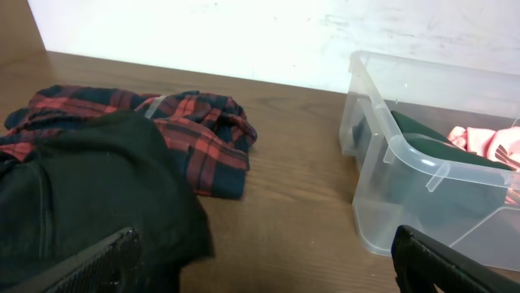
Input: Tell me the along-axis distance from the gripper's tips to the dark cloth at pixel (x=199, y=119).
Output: 9.6 in.
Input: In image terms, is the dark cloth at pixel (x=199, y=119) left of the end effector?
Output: Yes.
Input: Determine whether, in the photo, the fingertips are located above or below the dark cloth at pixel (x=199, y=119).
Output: Below.
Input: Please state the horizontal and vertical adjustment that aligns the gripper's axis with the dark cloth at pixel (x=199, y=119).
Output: Left by 3.1 in and down by 1.7 in.
